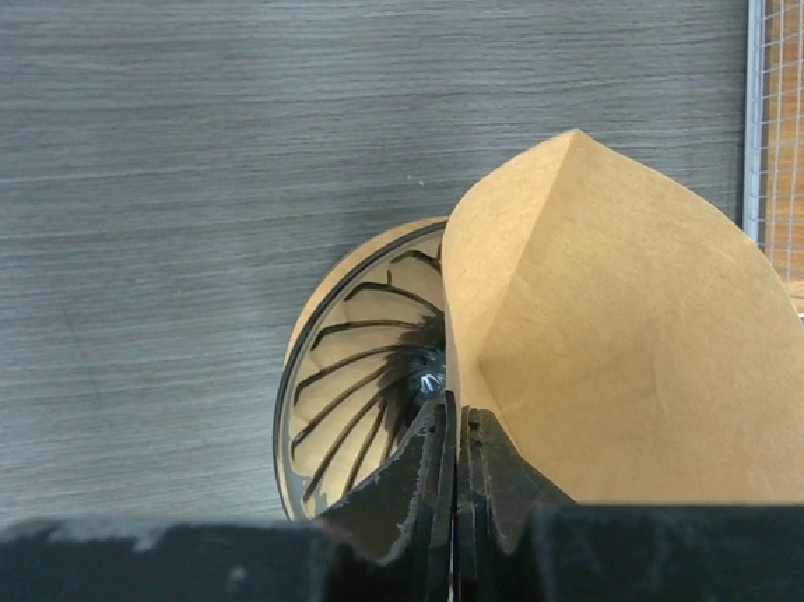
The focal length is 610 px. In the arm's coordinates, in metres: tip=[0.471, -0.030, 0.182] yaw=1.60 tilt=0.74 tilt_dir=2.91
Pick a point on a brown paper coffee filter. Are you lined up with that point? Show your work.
Brown paper coffee filter: at (634, 321)
Where the gripper would land if lowered straight down: (388, 320)
Gap right in the picture: about 0.027 m
Gap up in the picture: about 0.026 m
Picture right, in the arm's axes = (cos(yaw), sin(yaw)) = (cos(1.60), sin(1.60)) = (-0.029, 1.000)
Picture up, in the arm's axes = (-sin(yaw), cos(yaw)) = (-1.000, -0.029)
Move = gap right * picture right + gap up * picture up = 0.027 * (-0.029, 1.000) + 0.026 * (-1.000, -0.029) = (-0.027, 0.026) m
Target = tip + move = (0.471, -0.030) + (-0.027, 0.026) = (0.444, -0.004) m
Distance to move = sqrt((-0.027)^2 + 0.026^2) = 0.037 m
Lined up (within 0.02 m)? 0.037 >= 0.02, so no
